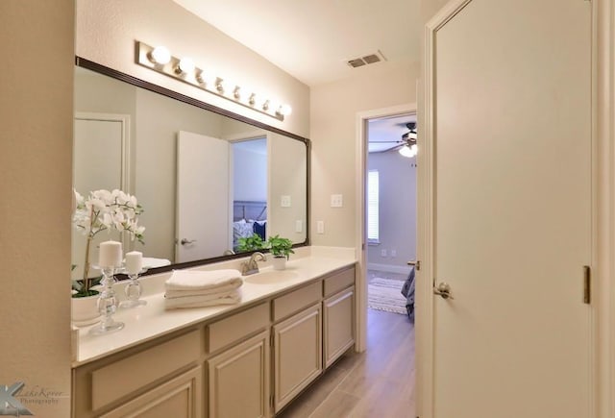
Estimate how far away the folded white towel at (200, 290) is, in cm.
139.1
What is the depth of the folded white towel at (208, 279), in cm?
143.0
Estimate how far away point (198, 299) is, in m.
1.381
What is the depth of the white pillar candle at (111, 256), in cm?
117.9
